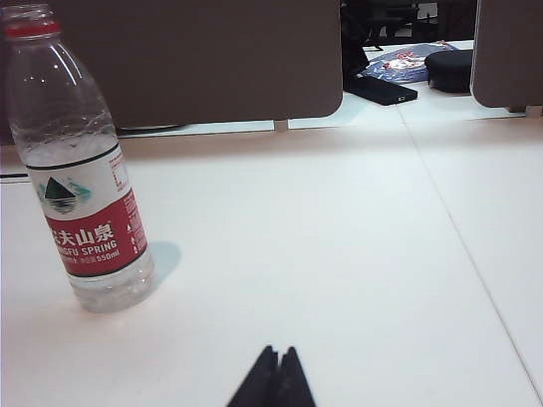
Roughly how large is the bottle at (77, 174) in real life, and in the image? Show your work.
Actual size ≈ 22.7 cm
Opposite edges: (21, 5), (122, 309)
Size in the image = √((122 - 21)² + (309 - 5)²) = 320 px
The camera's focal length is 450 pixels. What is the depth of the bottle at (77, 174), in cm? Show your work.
Distance = focal length × actual size / size in the image = 450 × 22.7 / 320 = 31.9 cm
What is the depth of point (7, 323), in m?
0.358
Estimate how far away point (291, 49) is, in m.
0.659
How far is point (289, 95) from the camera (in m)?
0.694
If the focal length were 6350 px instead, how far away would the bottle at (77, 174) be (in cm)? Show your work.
Distance = focal length × actual size / size in the image = 6350 × 22.7 / 320 = 450.5 cm
